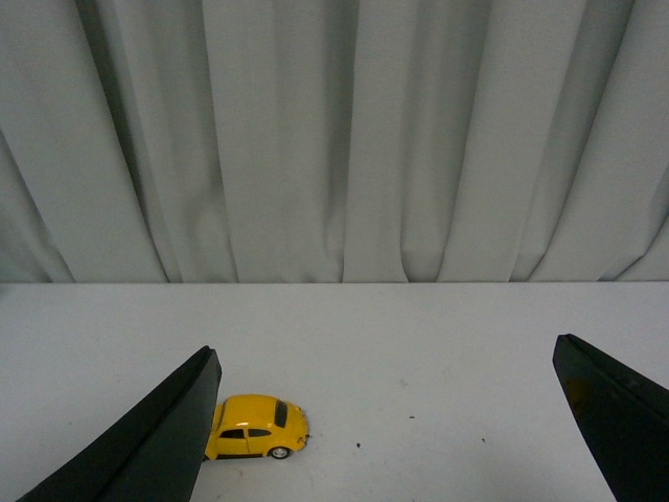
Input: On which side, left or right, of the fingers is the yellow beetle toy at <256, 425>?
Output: Left.
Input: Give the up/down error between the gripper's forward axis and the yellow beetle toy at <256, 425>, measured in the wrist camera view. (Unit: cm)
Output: Down by 21.8cm.
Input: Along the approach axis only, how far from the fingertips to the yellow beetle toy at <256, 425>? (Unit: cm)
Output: 14.7cm.
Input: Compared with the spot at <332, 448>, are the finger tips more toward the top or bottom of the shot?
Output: Top.
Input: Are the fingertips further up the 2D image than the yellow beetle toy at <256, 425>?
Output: Yes.
